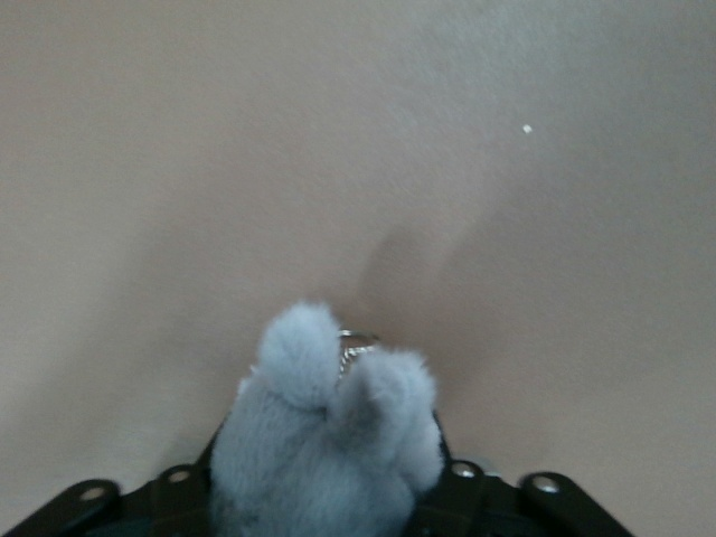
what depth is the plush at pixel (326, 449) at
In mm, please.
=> approx. 105 mm
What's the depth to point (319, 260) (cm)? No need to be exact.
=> approx. 16 cm
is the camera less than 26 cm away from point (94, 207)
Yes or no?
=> yes
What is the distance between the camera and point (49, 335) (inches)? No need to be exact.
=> approx. 7 in
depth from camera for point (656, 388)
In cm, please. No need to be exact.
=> approx. 16 cm
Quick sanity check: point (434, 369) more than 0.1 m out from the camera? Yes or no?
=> yes
